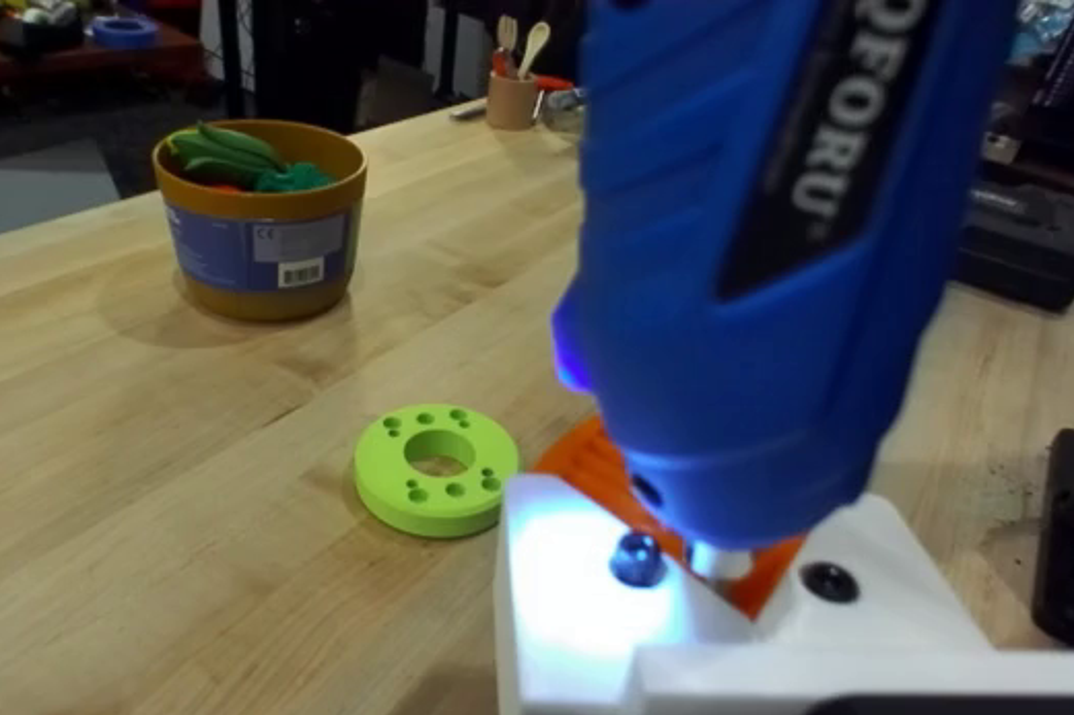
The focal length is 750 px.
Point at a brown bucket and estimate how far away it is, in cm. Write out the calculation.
Location: (262, 217)
Edge pixels: (168, 220), (359, 220)
Size in the image = 359 - 168 = 191 px
Actual size ≈ 11.5 cm
Depth = focal length × actual size / size in the image = 750 × 11.5 / 191 = 45.2 cm
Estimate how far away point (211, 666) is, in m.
0.300
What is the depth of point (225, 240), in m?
0.443
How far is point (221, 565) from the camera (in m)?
0.338
